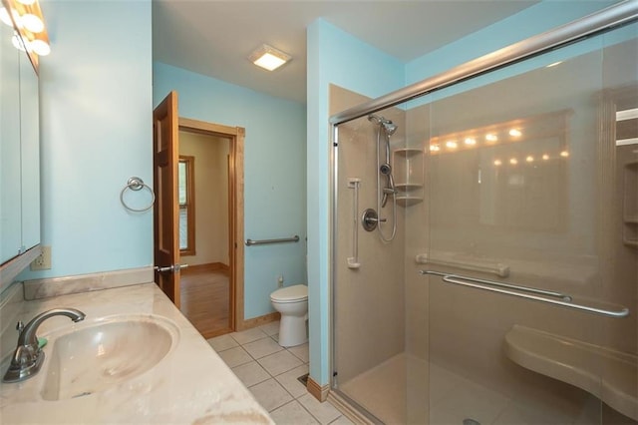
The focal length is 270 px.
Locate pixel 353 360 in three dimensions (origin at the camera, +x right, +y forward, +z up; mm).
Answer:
(252, 1989, -1087)

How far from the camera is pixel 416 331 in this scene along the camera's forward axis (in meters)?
2.30

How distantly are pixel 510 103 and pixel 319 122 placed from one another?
1.25 meters

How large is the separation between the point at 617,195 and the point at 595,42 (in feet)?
2.81

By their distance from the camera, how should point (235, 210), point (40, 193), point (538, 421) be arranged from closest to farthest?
1. point (40, 193)
2. point (538, 421)
3. point (235, 210)

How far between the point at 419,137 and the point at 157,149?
6.39ft

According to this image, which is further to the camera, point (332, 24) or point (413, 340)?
point (413, 340)

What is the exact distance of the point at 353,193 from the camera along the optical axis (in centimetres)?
200

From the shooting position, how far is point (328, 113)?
1843 mm

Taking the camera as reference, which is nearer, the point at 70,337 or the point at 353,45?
the point at 70,337

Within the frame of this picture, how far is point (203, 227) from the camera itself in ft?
17.6

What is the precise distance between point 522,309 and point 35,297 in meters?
2.68

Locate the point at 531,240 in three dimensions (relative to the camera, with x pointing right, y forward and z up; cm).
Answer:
(132, 168, -18)

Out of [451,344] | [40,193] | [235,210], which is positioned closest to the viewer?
[40,193]

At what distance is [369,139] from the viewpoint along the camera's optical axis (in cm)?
212

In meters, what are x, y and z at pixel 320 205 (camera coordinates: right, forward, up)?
(0.01, 1.85, 0.05)

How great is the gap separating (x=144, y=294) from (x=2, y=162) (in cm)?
78

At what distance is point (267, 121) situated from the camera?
2955 mm

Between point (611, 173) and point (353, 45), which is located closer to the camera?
point (611, 173)

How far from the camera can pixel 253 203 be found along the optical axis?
9.38 ft

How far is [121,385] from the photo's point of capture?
645 millimetres

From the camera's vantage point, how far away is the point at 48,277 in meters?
1.33

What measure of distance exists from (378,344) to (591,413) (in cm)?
124
